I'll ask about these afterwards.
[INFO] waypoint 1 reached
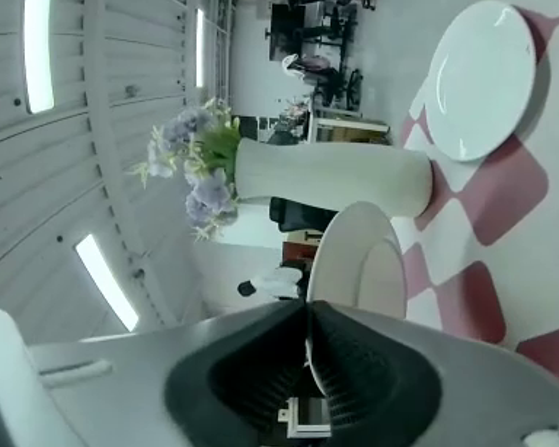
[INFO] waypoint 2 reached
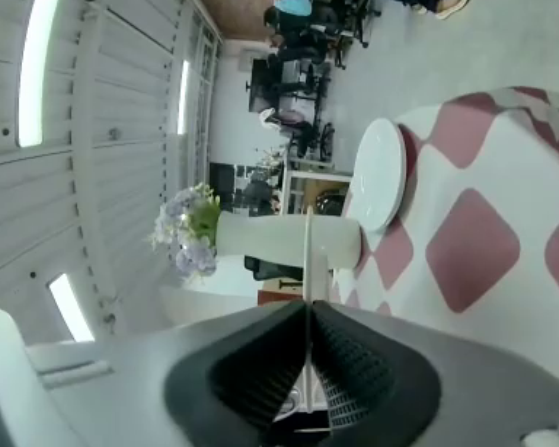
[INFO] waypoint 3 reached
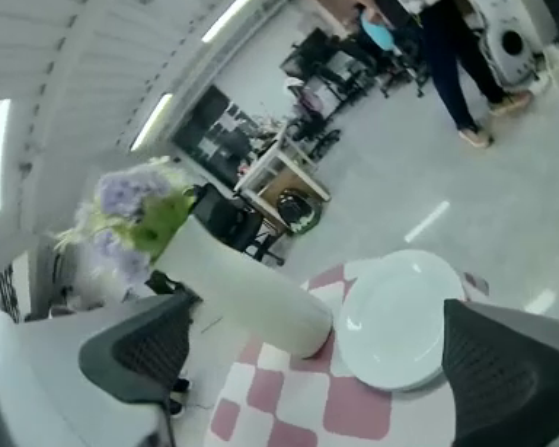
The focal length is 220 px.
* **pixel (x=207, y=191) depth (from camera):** 2.3 m
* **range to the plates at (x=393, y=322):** 0.2 m
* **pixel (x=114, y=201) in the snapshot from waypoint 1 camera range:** 2.2 m
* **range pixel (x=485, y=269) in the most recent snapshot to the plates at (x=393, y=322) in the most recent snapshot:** 0.8 m
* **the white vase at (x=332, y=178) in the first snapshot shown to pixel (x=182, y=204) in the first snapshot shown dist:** 4.1 m
